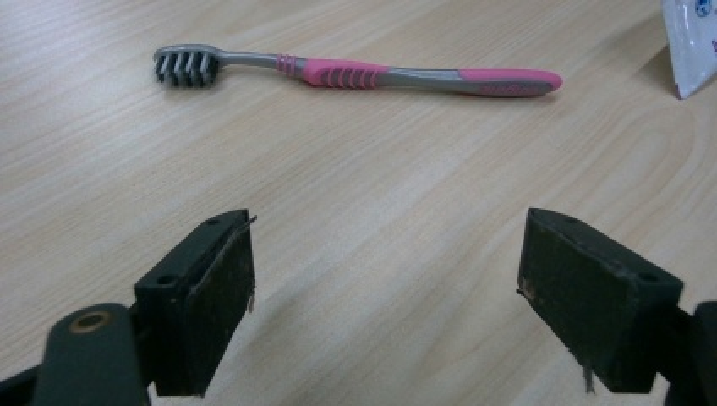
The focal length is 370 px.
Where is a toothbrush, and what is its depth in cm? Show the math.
Location: (188, 65)
Endpoints: (156, 63), (559, 78)
Apparent span = sqrt((559 - 156)^2 + (78 - 63)^2) = 403 px
Real span: about 18.3 cm
Distance = focal length * real span / apparent span = 370 * 18.3 / 403 = 16.8 cm
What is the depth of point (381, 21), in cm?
19.9
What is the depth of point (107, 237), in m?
0.128
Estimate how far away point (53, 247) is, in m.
0.125
